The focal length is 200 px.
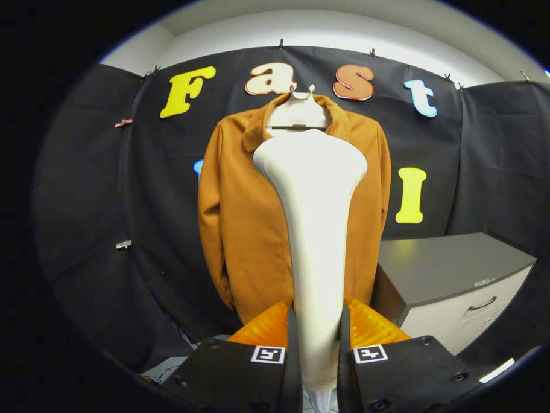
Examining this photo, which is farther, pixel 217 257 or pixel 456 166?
pixel 456 166

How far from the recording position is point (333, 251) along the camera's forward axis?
0.349ft

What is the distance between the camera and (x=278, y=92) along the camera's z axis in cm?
74.2

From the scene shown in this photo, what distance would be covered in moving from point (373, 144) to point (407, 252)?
333 mm

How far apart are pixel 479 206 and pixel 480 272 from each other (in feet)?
2.46

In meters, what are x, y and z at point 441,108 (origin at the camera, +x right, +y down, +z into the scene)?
(0.866, -0.660, 0.669)

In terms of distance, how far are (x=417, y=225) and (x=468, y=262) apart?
598 mm

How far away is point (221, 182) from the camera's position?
1.367 ft

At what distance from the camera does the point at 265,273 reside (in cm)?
42.5

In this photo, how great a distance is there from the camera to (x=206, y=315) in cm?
94.9

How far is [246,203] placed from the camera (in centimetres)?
41.3

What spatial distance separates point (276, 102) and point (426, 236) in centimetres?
103.4

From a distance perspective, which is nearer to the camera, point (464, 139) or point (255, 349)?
point (255, 349)

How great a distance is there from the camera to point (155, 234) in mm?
855

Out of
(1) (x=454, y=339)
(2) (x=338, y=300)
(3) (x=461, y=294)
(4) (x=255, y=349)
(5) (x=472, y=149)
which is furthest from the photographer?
(5) (x=472, y=149)

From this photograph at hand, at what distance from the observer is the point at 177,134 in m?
0.78

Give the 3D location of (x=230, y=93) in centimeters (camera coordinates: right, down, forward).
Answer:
(-23.8, -57.6, 74.4)

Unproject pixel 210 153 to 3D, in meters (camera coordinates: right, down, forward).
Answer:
(-0.154, -0.138, 0.424)

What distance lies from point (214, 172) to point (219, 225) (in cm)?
13.3

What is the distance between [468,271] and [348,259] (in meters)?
0.30

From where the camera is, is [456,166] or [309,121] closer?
[309,121]

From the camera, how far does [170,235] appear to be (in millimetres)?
846

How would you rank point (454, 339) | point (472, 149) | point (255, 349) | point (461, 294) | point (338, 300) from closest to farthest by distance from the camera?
1. point (255, 349)
2. point (338, 300)
3. point (461, 294)
4. point (454, 339)
5. point (472, 149)
